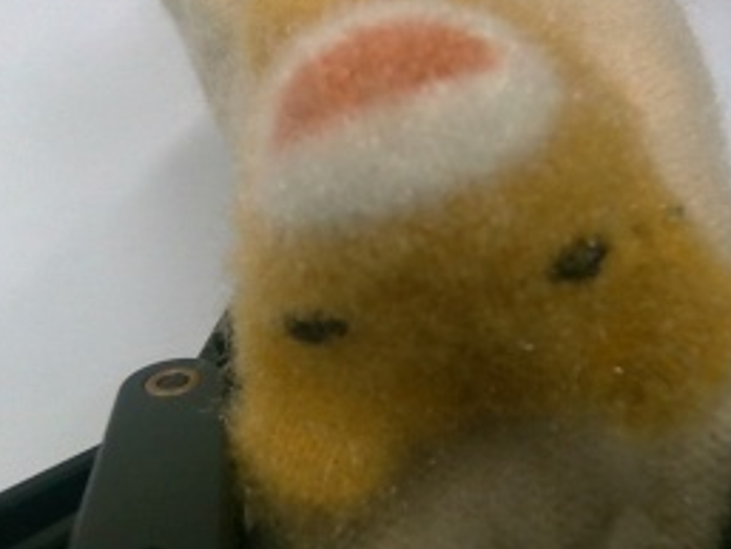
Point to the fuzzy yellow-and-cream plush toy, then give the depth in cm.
(484,311), 5.9 centimetres
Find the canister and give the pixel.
not visible
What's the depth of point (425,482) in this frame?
6.5 centimetres
